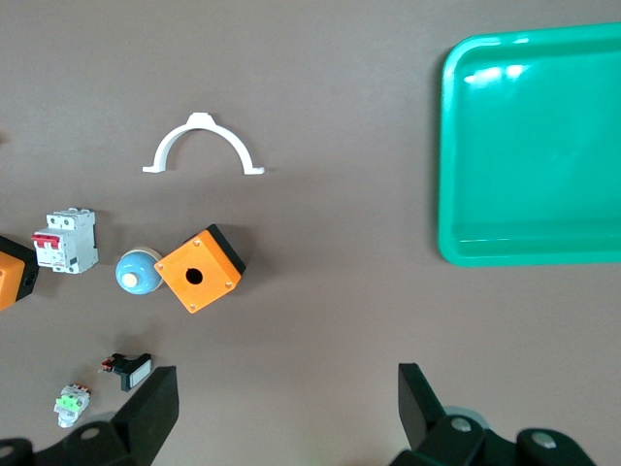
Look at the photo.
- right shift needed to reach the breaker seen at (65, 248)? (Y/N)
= N
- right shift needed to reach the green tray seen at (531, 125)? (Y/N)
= Y
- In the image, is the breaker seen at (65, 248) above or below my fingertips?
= above
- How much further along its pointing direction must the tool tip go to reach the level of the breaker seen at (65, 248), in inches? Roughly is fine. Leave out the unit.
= 12
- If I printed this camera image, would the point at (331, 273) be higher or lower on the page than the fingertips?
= higher
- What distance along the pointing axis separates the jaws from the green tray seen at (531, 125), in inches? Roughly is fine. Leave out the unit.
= 12
